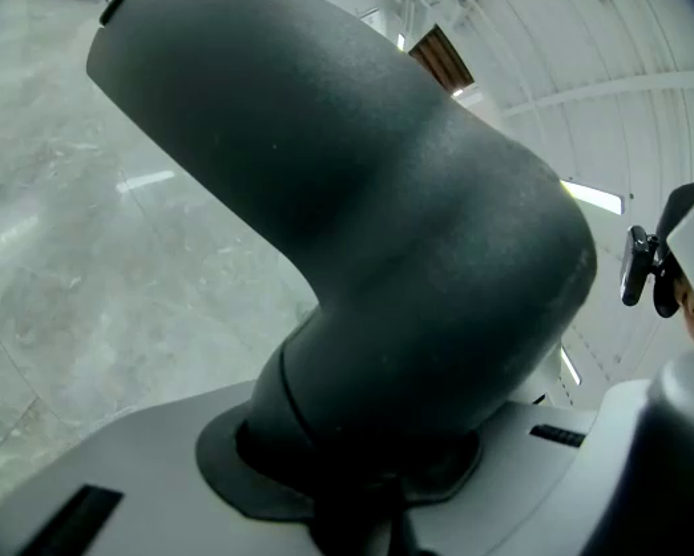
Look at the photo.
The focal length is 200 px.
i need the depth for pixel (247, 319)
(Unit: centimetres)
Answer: It's 55.8cm away.
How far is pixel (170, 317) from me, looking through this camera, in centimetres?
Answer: I'd say 36.2cm.
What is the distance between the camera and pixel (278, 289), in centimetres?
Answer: 72.2cm, roughly.
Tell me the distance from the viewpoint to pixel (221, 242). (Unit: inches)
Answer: Estimated at 21.7in.
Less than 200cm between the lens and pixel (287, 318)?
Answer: Yes
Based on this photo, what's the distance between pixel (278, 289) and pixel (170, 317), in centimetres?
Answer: They're about 39.1cm apart.
